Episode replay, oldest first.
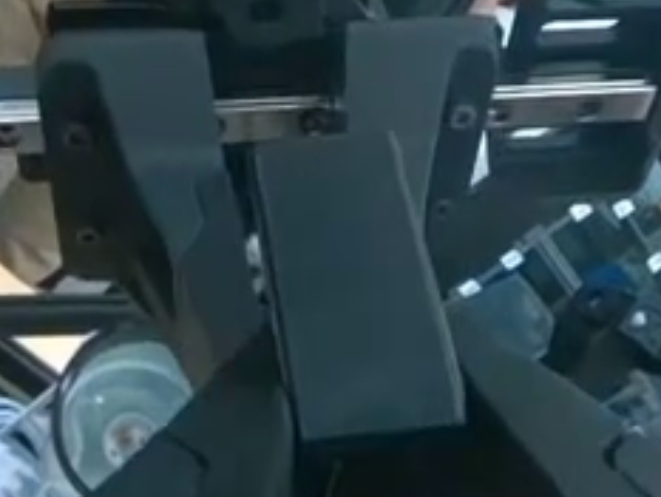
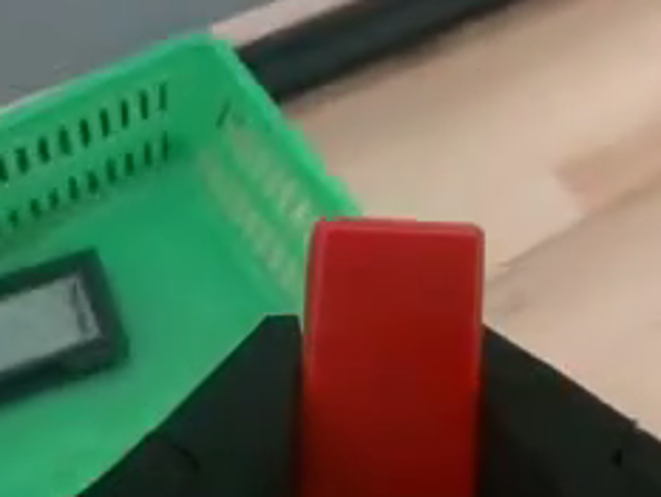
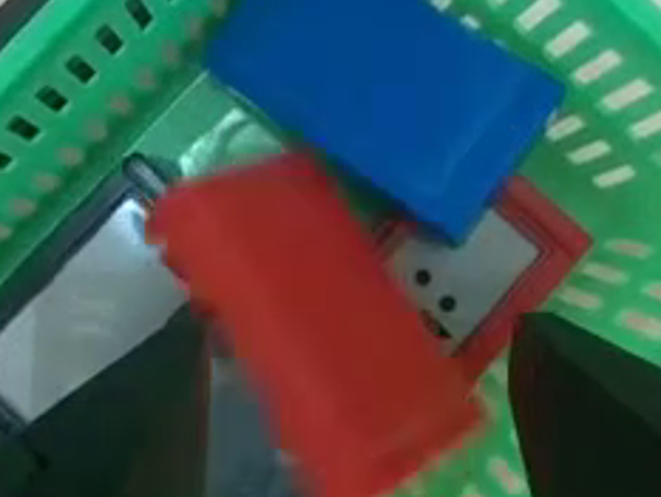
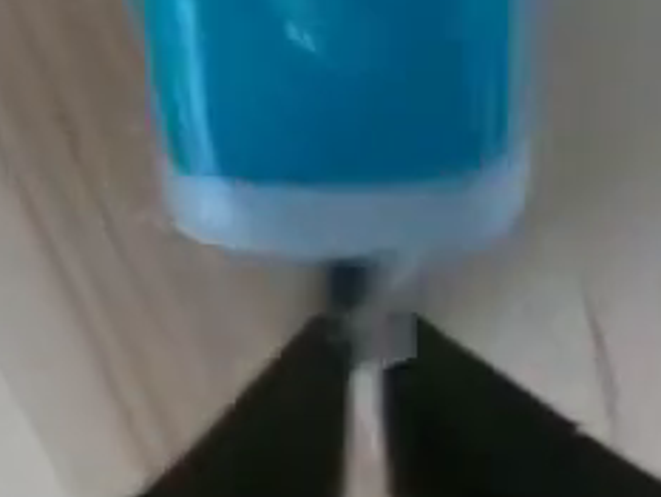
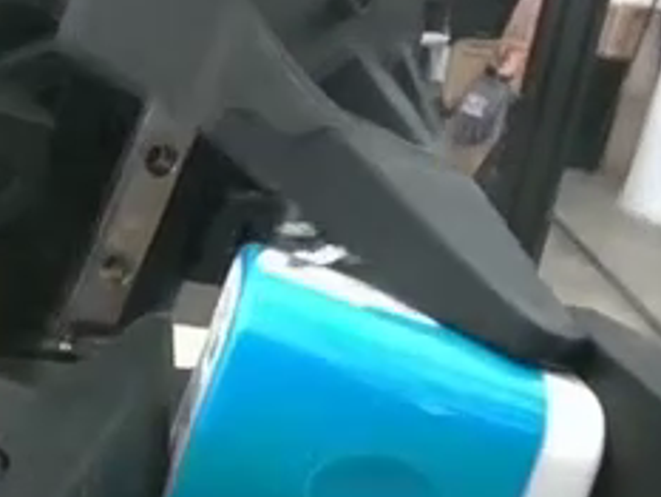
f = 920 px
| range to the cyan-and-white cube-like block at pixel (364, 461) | 86 mm |
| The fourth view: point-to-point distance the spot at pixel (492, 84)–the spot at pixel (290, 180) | 20 mm |
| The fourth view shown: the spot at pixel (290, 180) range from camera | 83 mm |
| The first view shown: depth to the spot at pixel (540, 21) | 190 mm |
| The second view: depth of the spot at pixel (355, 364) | 85 mm |
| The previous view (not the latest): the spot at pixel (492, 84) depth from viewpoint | 82 mm |
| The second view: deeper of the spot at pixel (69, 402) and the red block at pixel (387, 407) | The spot at pixel (69, 402) |
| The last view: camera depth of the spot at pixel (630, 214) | 5362 mm |
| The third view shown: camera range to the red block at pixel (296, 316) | 147 mm |
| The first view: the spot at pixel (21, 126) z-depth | 173 mm |
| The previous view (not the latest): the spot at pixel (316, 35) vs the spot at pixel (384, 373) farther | The spot at pixel (384, 373) |
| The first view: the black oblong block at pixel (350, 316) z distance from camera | 86 mm |
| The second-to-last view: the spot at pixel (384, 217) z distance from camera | 86 mm |
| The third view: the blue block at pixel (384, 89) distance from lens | 171 mm |
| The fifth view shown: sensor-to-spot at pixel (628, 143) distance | 5616 mm |
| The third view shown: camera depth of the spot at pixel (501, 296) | 187 mm |
